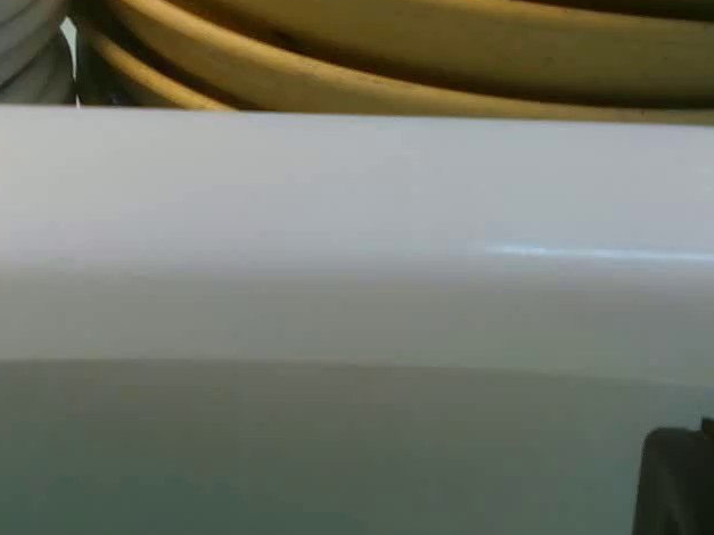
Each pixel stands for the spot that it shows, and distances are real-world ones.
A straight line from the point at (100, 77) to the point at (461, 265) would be 11.7 cm long.
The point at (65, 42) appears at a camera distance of 21.5 cm.
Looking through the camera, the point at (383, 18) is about 17.4 cm away.
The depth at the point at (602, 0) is 16.6 cm.
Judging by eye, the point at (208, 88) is 19.8 cm from the camera.
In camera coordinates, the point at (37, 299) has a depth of 11.9 cm.
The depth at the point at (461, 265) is 12.5 cm.
